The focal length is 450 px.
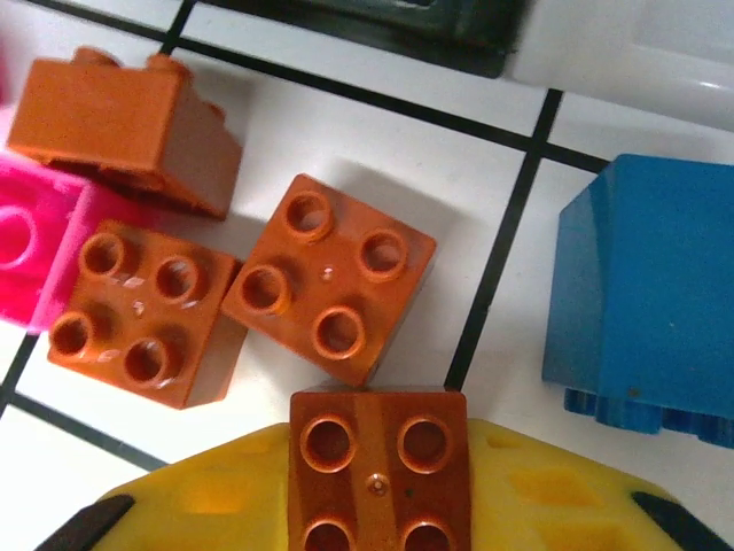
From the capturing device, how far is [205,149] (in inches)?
3.80

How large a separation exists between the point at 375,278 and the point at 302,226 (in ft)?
0.064

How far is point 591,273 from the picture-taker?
0.077 m

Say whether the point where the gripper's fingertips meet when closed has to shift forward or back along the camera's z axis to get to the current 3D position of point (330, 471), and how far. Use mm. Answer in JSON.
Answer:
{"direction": "back", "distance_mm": 18}

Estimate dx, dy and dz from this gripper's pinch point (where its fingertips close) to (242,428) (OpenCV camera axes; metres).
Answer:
(-0.030, -0.001, 0.009)

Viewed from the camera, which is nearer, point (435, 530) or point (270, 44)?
point (435, 530)

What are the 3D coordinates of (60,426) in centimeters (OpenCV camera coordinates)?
(-7.3, 3.5, 10.7)

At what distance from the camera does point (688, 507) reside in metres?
0.090

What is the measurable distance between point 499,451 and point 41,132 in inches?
3.98

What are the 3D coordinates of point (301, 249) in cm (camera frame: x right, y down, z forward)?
(-1.3, -0.6, 8.7)

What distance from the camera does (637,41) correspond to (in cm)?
7.0

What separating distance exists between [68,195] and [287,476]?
0.073 metres

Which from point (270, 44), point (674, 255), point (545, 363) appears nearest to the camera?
point (674, 255)

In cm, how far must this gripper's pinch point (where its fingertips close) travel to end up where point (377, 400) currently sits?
2.0

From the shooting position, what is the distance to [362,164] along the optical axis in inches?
4.32

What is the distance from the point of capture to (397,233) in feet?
0.270

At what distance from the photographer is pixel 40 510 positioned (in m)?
0.104

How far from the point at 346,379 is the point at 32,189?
0.251ft

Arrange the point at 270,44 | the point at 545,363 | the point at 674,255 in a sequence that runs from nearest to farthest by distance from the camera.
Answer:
the point at 674,255 < the point at 545,363 < the point at 270,44

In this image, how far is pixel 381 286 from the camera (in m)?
0.084

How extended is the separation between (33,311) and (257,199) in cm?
5.2

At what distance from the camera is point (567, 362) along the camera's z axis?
0.272 feet

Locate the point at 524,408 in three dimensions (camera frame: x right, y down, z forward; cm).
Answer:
(3.4, 2.7, 9.7)

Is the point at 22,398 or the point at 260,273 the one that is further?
the point at 22,398

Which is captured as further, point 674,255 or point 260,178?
point 260,178

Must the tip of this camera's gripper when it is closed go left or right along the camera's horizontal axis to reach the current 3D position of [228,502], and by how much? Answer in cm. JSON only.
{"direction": "left", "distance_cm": 2.4}

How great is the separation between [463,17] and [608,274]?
49 millimetres
